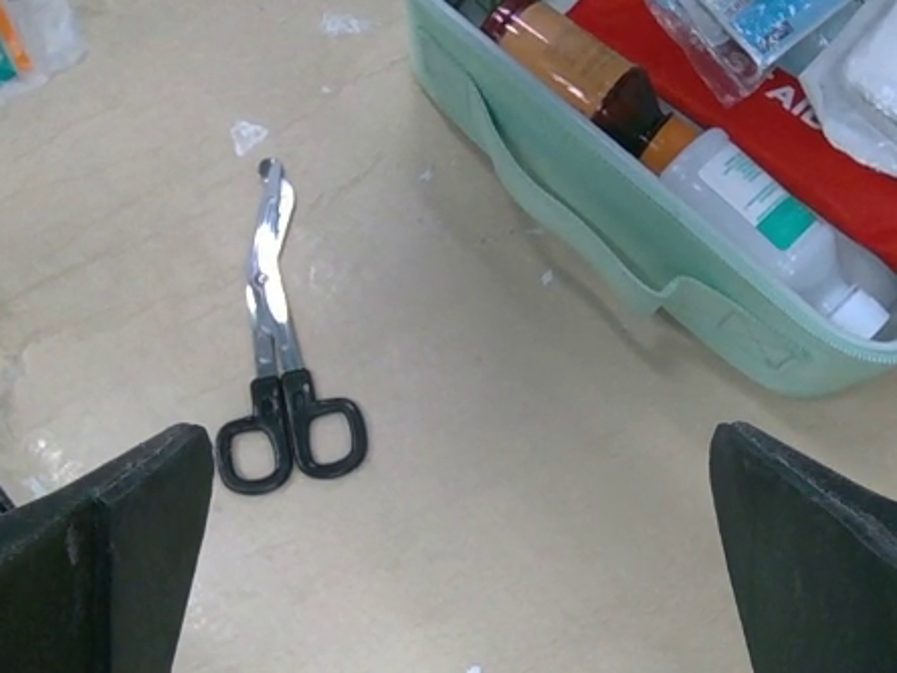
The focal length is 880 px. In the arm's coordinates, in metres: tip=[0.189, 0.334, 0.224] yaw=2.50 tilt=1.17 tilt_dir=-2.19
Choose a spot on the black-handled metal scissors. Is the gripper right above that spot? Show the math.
Black-handled metal scissors: at (289, 407)
Where the gripper would land: (494, 528)
Gap right in the picture: about -0.085 m
Gap up in the picture: about 0.049 m
Picture right, in the arm's axes = (cos(yaw), sin(yaw)) = (cos(2.50), sin(2.50)) = (-0.801, 0.598)
Picture up, in the arm's axes = (-sin(yaw), cos(yaw)) = (-0.598, -0.801)
Move = gap right * picture right + gap up * picture up = -0.085 * (-0.801, 0.598) + 0.049 * (-0.598, -0.801) = (0.039, -0.090) m
New position = tip + move = (0.189, 0.334) + (0.039, -0.090) = (0.228, 0.244) m
Distance to move = sqrt(0.039^2 + (-0.090)^2) = 0.098 m
Lined up (within 0.02 m)? 0.098 >= 0.02, so no
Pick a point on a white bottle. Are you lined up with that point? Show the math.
White bottle: at (712, 174)
Where the gripper would land: (494, 528)
Gap right in the picture: about 0.085 m
Gap up in the picture: about 0.127 m
Picture right, in the arm's axes = (cos(yaw), sin(yaw)) = (cos(2.50), sin(2.50)) = (-0.801, 0.598)
Picture up, in the arm's axes = (-sin(yaw), cos(yaw)) = (-0.598, -0.801)
Move = gap right * picture right + gap up * picture up = 0.085 * (-0.801, 0.598) + 0.127 * (-0.598, -0.801) = (-0.144, -0.051) m
New position = tip + move = (0.189, 0.334) + (-0.144, -0.051) = (0.045, 0.283) m
Distance to move = sqrt((-0.144)^2 + (-0.051)^2) = 0.153 m
Lined up (within 0.02 m)? 0.153 >= 0.02, so no
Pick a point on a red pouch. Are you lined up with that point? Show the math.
Red pouch: at (847, 193)
Where the gripper would land: (494, 528)
Gap right in the picture: about 0.146 m
Gap up in the picture: about 0.133 m
Picture right, in the arm's axes = (cos(yaw), sin(yaw)) = (cos(2.50), sin(2.50)) = (-0.801, 0.598)
Picture up, in the arm's axes = (-sin(yaw), cos(yaw)) = (-0.598, -0.801)
Move = gap right * picture right + gap up * picture up = 0.146 * (-0.801, 0.598) + 0.133 * (-0.598, -0.801) = (-0.196, -0.019) m
New position = tip + move = (0.189, 0.334) + (-0.196, -0.019) = (-0.007, 0.315) m
Distance to move = sqrt((-0.196)^2 + (-0.019)^2) = 0.197 m
Lined up (within 0.02 m)? 0.197 >= 0.02, so no
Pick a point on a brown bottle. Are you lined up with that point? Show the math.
Brown bottle: at (599, 81)
Where the gripper would land: (494, 528)
Gap right in the picture: about 0.043 m
Gap up in the picture: about 0.167 m
Picture right, in the arm's axes = (cos(yaw), sin(yaw)) = (cos(2.50), sin(2.50)) = (-0.801, 0.598)
Picture up, in the arm's axes = (-sin(yaw), cos(yaw)) = (-0.598, -0.801)
Move = gap right * picture right + gap up * picture up = 0.043 * (-0.801, 0.598) + 0.167 * (-0.598, -0.801) = (-0.134, -0.108) m
New position = tip + move = (0.189, 0.334) + (-0.134, -0.108) = (0.055, 0.226) m
Distance to move = sqrt((-0.134)^2 + (-0.108)^2) = 0.172 m
Lined up (within 0.02 m)? 0.172 >= 0.02, so no
